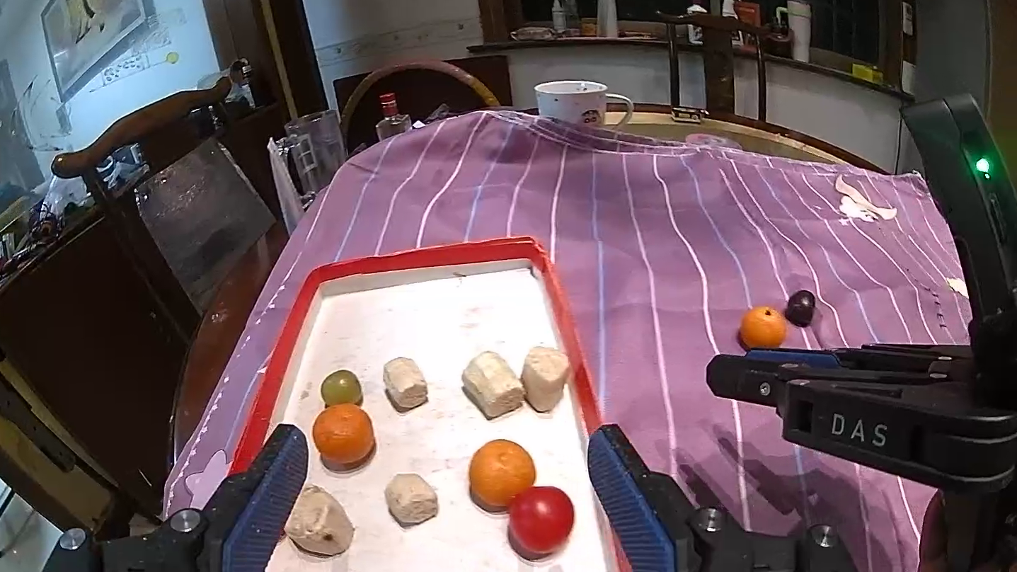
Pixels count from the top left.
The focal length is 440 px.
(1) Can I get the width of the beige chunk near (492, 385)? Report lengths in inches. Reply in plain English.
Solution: The real width of the beige chunk near (492, 385) is roughly 1.1 inches.
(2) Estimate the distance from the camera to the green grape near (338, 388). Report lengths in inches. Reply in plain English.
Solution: The distance from the camera to the green grape near (338, 388) is 10.6 inches.
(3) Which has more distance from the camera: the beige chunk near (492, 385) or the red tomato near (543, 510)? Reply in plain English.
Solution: Of the red tomato near (543, 510) and the beige chunk near (492, 385), the one with the larger depth is the beige chunk.
